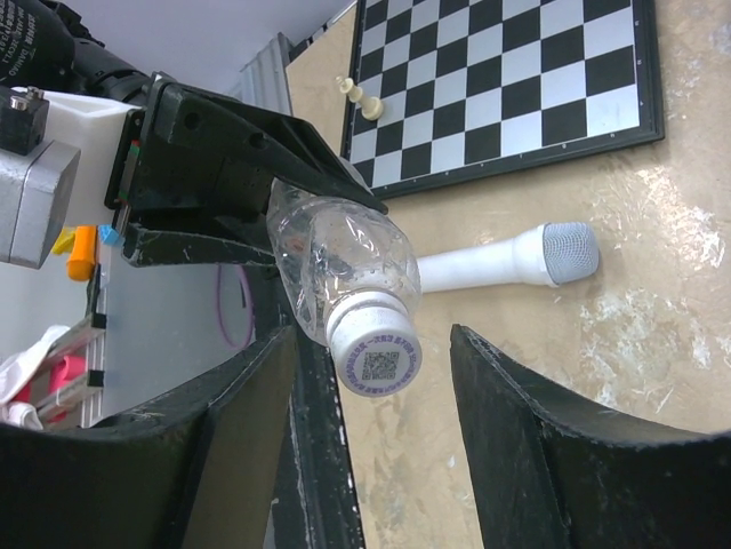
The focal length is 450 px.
To separate the white microphone from the gripper, is it good advice to move the white microphone toward the camera image's right?
yes

Turning the photo 90 degrees so its left edge becomes the bottom, would the white microphone be above or below the gripper?
above

Scanning this photo from bottom to top, which do you reach first, the white cap at (374, 343) or the white microphone?
the white cap

